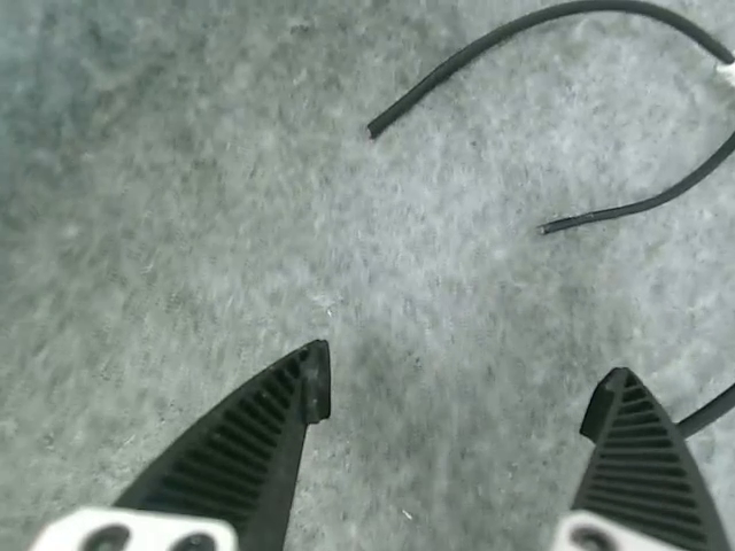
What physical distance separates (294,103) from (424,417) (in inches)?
4.33

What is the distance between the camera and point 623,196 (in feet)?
0.596

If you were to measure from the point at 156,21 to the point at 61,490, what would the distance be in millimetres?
143

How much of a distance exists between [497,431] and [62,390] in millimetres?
139

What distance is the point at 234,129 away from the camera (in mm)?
158

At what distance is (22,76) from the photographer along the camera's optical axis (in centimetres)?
14.8

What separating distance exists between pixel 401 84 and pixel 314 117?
30 mm

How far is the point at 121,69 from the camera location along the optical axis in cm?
15.2

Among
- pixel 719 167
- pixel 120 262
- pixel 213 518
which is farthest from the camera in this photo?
pixel 719 167

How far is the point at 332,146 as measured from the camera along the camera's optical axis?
0.540ft

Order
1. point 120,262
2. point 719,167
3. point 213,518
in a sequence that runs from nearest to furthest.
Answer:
point 213,518 < point 120,262 < point 719,167

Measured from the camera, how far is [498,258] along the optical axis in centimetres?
17.7

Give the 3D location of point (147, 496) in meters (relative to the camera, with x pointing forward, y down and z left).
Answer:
(0.079, 0.034, 0.033)

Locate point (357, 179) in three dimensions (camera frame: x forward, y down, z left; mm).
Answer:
(167, -29, 2)

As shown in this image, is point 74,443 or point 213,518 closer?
point 213,518

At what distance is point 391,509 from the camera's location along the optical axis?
17.6cm

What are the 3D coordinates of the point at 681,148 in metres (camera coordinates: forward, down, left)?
(0.184, -0.043, -0.112)

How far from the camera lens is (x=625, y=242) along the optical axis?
0.601 feet

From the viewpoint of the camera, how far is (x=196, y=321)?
161 millimetres

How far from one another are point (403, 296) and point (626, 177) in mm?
88

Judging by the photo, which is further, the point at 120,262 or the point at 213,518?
the point at 120,262

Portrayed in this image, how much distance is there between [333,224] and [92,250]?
0.072m
